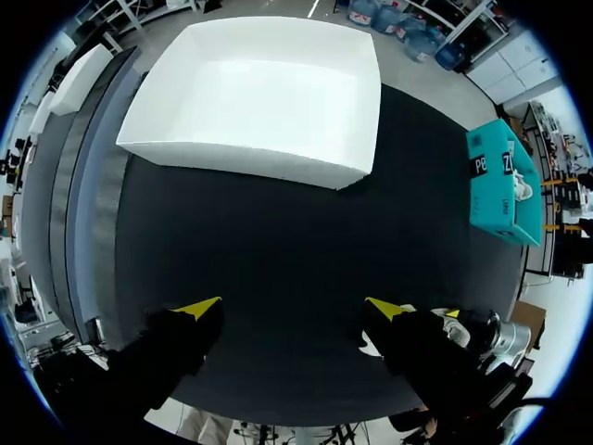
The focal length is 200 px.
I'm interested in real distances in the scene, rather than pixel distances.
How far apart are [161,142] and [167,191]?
16.6 centimetres

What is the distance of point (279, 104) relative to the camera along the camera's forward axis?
340 mm

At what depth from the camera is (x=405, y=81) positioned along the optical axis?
1.126ft

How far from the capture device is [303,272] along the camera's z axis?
0.35 meters

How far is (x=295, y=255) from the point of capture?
346 mm

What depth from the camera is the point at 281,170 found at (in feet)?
0.91

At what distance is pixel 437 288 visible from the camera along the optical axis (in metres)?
0.37

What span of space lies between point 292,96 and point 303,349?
1.713 feet

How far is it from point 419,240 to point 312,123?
328 millimetres

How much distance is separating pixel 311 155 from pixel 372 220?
6.56 inches

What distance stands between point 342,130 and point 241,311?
0.41m

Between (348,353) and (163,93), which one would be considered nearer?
(163,93)

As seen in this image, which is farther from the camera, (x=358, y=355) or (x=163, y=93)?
(x=358, y=355)

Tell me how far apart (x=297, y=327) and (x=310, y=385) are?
0.594 feet

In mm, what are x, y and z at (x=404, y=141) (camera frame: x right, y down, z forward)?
(244, -191, 356)

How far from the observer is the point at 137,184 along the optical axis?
32.5cm

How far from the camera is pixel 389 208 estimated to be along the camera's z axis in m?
0.35

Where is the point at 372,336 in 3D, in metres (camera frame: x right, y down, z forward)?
(0.039, 0.055, 0.081)

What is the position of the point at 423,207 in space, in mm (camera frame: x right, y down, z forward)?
(282, -43, 360)

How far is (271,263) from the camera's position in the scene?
1.130 ft
